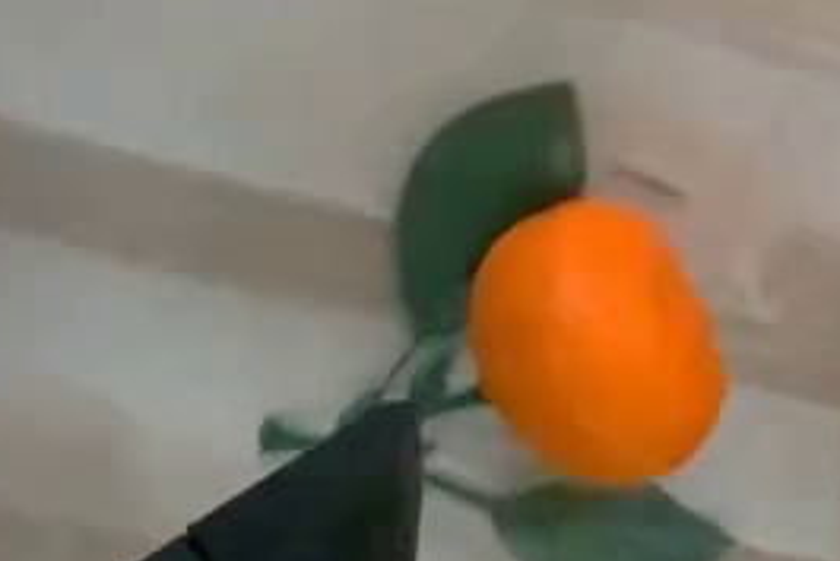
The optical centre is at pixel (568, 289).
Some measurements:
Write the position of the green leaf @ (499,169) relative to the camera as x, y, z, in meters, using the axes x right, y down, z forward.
(-0.010, -0.018, 0.174)
